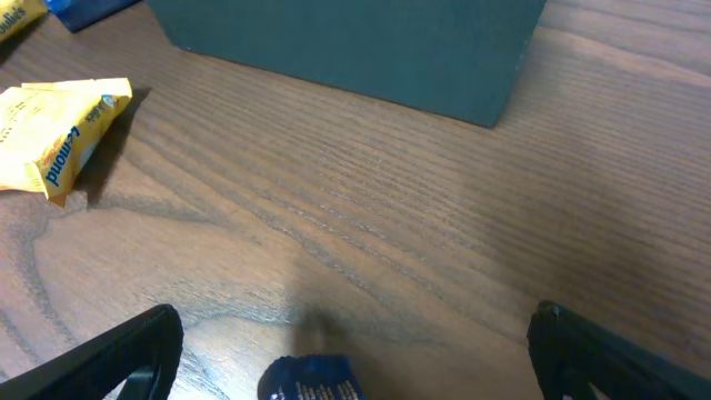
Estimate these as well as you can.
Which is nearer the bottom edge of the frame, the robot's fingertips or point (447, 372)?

Point (447, 372) is closer to the bottom edge than the robot's fingertips.

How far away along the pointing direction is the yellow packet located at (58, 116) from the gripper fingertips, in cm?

Estimated 10.3 cm.

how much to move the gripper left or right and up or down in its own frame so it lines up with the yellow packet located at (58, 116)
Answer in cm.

The alignment correction needed for the yellow packet located at (58, 116) in the end effector's frame is 14.5 cm left and 3.5 cm up.

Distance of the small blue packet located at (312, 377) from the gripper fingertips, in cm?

3.7 cm away.

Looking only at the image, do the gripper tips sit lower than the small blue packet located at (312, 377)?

No.

